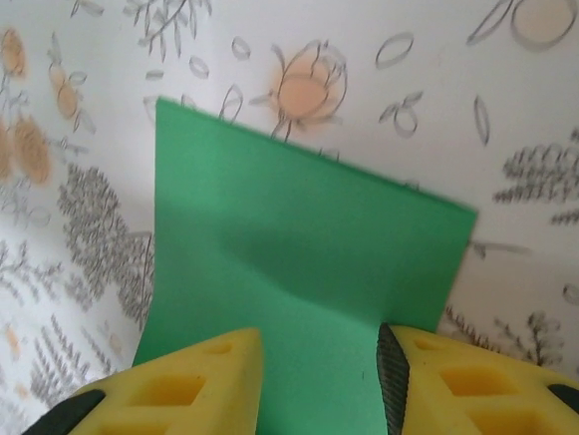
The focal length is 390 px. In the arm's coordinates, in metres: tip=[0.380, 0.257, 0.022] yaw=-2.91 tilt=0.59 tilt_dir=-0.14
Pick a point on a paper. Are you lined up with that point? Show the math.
Paper: at (297, 236)
Spot straight below the gripper: (341, 326)
Error right in the image ≈ -0.012 m
Error up in the image ≈ 0.022 m
Image right, in the arm's axes = (cos(yaw), sin(yaw)) = (cos(-2.91), sin(-2.91)) = (-0.973, -0.230)
Image up, in the arm's axes = (-sin(yaw), cos(yaw)) = (0.230, -0.973)
Move = error right × image right + error up × image up = -0.012 × (-0.973, -0.230) + 0.022 × (0.230, -0.973) = (0.017, -0.019) m
Goal = tip + move = (0.380, 0.257) + (0.017, -0.019) = (0.397, 0.238) m
Length of the move = √(0.017² + (-0.019)²) = 0.025 m
Lined up (within 0.02 m)? 0.025 ≥ 0.02, so no
